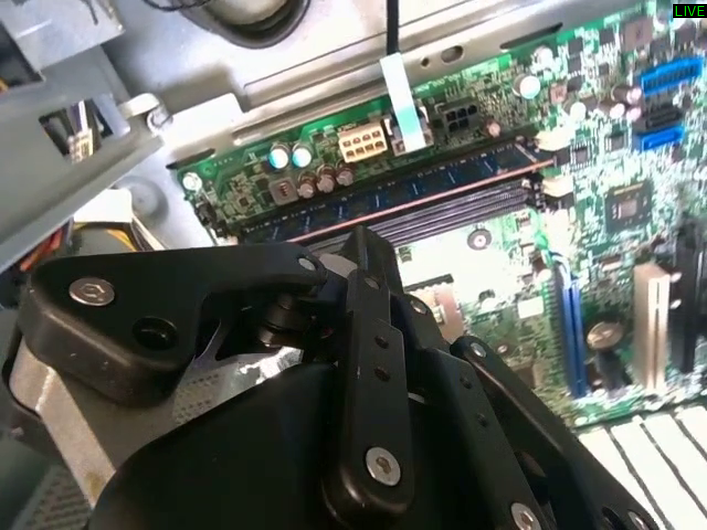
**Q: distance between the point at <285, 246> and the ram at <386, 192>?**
Somewhere around 8.0 centimeters.

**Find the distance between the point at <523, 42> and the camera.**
Estimated at 18.0 centimeters.

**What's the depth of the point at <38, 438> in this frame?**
7.2 centimeters or so.

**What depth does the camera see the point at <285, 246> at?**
11.3 centimeters, roughly.

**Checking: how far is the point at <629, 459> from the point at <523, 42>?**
Straight line: 25.1 centimeters.

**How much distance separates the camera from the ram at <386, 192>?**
About 18.1 centimeters.

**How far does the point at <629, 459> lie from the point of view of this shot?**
About 26.6 centimeters.

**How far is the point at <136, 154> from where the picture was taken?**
Close to 16.4 centimeters.

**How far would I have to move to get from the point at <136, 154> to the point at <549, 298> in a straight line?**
Close to 21.0 centimeters.

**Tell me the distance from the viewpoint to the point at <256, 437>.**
Maybe 6.6 centimeters.

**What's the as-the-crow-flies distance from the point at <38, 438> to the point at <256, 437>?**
Just about 3.9 centimeters.

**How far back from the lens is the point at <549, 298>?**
Its depth is about 23.6 centimeters.

